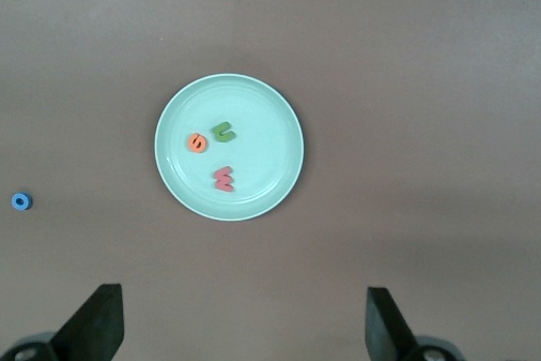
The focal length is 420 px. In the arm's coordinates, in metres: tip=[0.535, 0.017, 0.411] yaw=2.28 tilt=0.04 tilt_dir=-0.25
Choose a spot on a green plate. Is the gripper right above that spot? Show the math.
Green plate: pixel (264, 125)
Where the gripper would land: (273, 147)
Error right in the picture ≈ -0.012 m
Error up in the picture ≈ 0.030 m
Picture right, in the arm's axes = (cos(yaw), sin(yaw)) = (cos(2.28), sin(2.28)) = (-0.651, 0.759)
Picture up, in the arm's axes = (-sin(yaw), cos(yaw)) = (-0.759, -0.651)
Move = error right × picture right + error up × picture up = -0.012 × (-0.651, 0.759) + 0.030 × (-0.759, -0.651) = (-0.015, -0.029) m
Target = tip + move = (0.535, 0.017) + (-0.015, -0.029) = (0.520, -0.012) m
Distance to move = √((-0.015)² + (-0.029)²) = 0.033 m
Lined up (within 0.02 m)? 0.033 ≥ 0.02, so no
